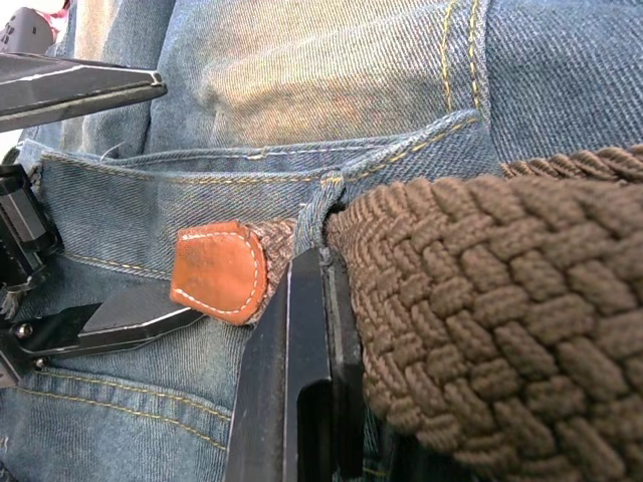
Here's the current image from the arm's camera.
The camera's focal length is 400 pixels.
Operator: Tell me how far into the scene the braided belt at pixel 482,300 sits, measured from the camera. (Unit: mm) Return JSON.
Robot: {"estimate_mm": 53}
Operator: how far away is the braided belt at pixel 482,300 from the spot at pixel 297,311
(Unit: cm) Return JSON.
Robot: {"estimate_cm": 3.0}
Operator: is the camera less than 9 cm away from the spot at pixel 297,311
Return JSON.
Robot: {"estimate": true}
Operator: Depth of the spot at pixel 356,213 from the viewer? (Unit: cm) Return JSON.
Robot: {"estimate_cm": 8.0}
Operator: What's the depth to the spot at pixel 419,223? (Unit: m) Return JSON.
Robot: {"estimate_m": 0.062}
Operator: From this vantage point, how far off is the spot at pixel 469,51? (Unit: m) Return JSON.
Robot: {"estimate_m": 0.099}
